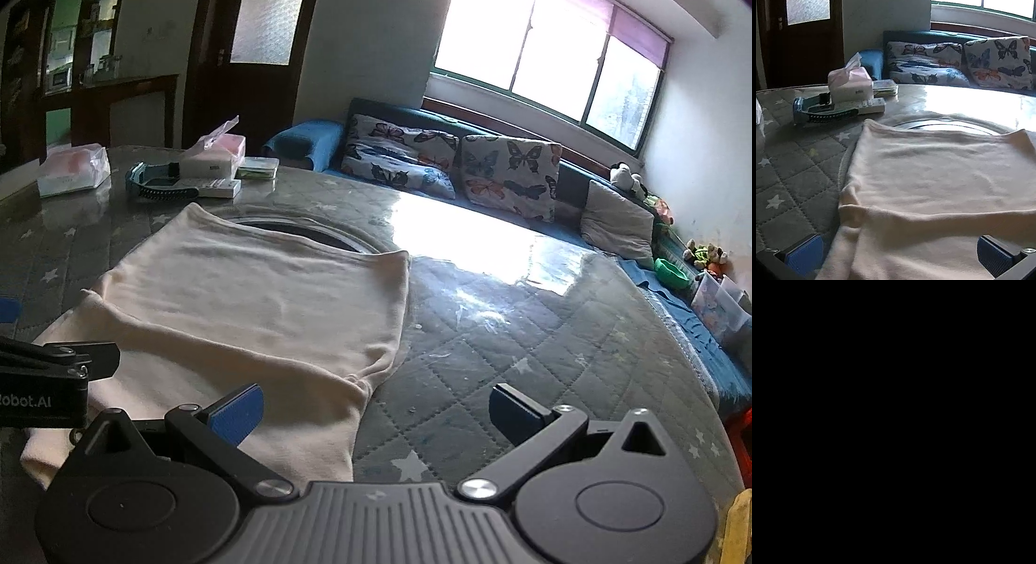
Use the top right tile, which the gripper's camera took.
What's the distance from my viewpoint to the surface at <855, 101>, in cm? The camera is 48.2 cm from the surface at <855, 101>.
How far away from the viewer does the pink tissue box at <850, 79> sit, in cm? Roughly 47.9 cm.
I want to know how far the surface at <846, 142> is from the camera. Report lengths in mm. I'd estimate 372 mm.
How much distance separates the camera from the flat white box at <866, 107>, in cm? 45.5 cm or so.
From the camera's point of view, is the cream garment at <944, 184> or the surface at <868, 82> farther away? The surface at <868, 82> is the more distant one.
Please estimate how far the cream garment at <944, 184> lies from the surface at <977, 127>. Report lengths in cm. Best guess: 18.6 cm.
